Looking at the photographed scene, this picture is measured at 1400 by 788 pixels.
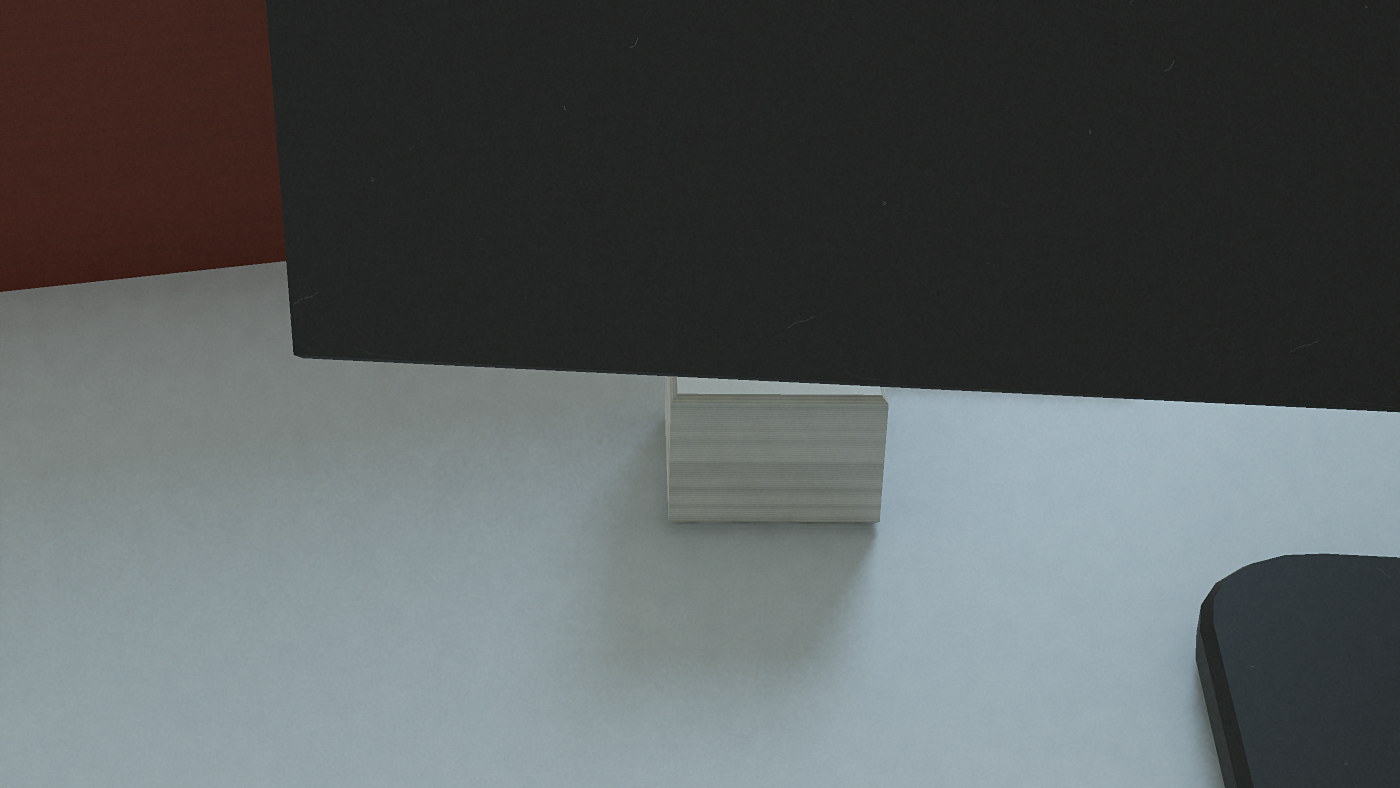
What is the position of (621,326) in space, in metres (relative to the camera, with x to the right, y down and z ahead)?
(-0.010, -0.009, 0.289)

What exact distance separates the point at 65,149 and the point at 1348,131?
0.312 metres

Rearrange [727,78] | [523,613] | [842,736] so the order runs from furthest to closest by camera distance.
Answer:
[523,613], [842,736], [727,78]

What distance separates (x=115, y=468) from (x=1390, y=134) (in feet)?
0.871

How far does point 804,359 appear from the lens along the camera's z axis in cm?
29.0

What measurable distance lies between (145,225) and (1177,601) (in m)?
0.248

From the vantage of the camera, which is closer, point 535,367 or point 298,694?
point 535,367

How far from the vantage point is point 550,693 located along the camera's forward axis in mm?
377

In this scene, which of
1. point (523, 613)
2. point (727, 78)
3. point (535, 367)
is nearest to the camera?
point (727, 78)

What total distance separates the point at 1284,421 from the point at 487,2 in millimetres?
252

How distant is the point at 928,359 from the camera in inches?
11.36

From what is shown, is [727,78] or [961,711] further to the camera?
[961,711]

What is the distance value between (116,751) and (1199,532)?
0.675 feet

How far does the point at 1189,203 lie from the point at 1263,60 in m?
0.020

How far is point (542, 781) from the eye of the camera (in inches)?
14.07

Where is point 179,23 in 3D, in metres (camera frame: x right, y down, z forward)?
(-0.114, -0.081, 0.483)

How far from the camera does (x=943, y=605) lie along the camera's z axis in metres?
0.403

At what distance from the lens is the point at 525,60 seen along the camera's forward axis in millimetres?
271

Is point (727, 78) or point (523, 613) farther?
point (523, 613)

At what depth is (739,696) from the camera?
37.8 cm

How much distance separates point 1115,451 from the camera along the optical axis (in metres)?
0.452

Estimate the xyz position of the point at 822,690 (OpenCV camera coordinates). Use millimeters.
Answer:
(21, 51, 380)

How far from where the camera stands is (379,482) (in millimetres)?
435
